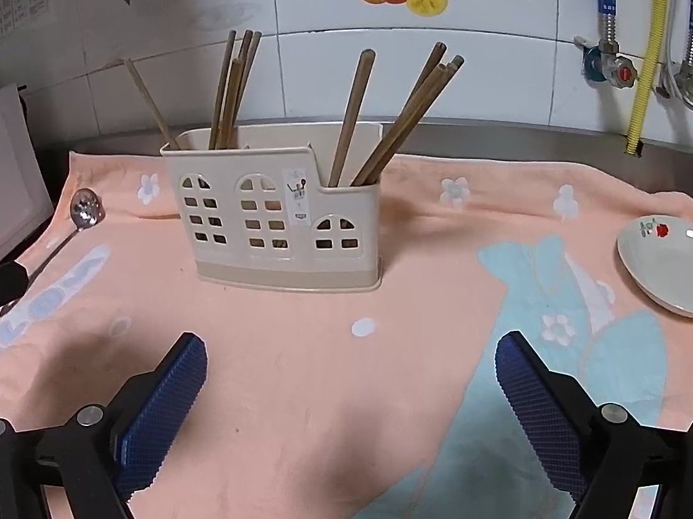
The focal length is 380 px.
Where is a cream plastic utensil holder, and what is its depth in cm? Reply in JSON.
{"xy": [261, 220], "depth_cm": 32.4}
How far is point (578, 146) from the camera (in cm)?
39.6
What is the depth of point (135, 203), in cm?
50.1
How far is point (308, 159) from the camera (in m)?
0.29
